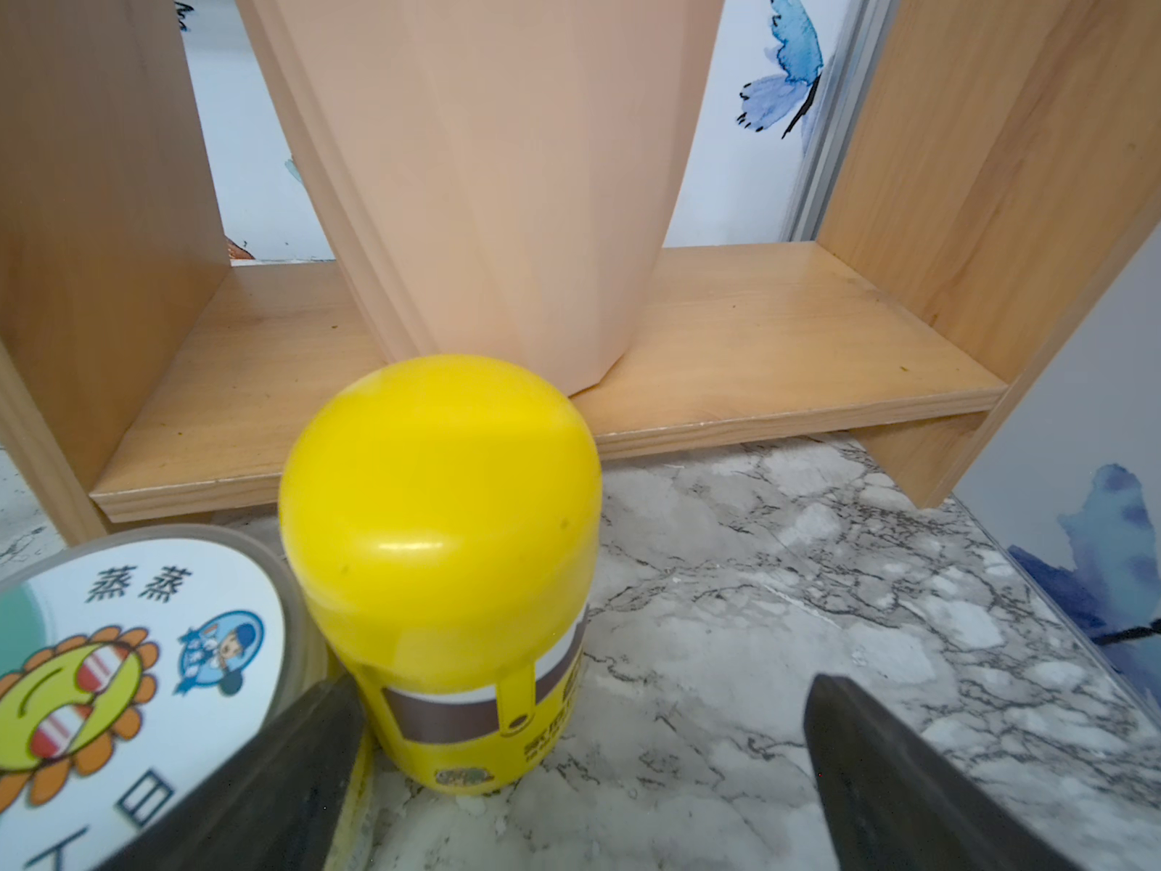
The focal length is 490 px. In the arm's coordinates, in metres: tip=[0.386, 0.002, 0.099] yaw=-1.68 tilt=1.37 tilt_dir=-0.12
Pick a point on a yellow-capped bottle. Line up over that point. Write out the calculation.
Yellow-capped bottle: pixel (437, 512)
Going straight down, the gripper lands at: (553, 852)
Error right in the image ≈ -0.027 m
Error up in the image ≈ 0.020 m
Image right, in the arm's axes = (cos(yaw), sin(yaw)) = (cos(-1.68), sin(-1.68)) = (-0.109, -0.994)
Image up, in the arm's axes = (-sin(yaw), cos(yaw)) = (0.994, -0.109)
Move = error right × image right + error up × image up = -0.027 × (-0.109, -0.994) + 0.020 × (0.994, -0.109) = (0.023, 0.025) m
Target = tip + move = (0.386, 0.002) + (0.023, 0.025) = (0.409, 0.027) m
Distance to move = √(0.023² + 0.025²) = 0.034 m
Lined up before moving (within 0.02 m)? 0.034 ≥ 0.02, so no
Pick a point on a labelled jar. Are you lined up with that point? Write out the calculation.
Labelled jar: pixel (73, 663)
Going straight down, the gripper lands at: (553, 852)
Error right in the image ≈ -0.100 m
Error up in the image ≈ 0.005 m
Image right, in the arm's axes = (cos(yaw), sin(yaw)) = (cos(-1.68), sin(-1.68)) = (-0.109, -0.994)
Image up, in the arm's axes = (-sin(yaw), cos(yaw)) = (0.994, -0.109)
Move = error right × image right + error up × image up = -0.100 × (-0.109, -0.994) + 0.005 × (0.994, -0.109) = (0.016, 0.099) m
Target = tip + move = (0.386, 0.002) + (0.016, 0.099) = (0.402, 0.101) m
Distance to move = √(0.016² + 0.099²) = 0.100 m
Lined up (within 0.02 m)? 0.100 ≥ 0.02, so no
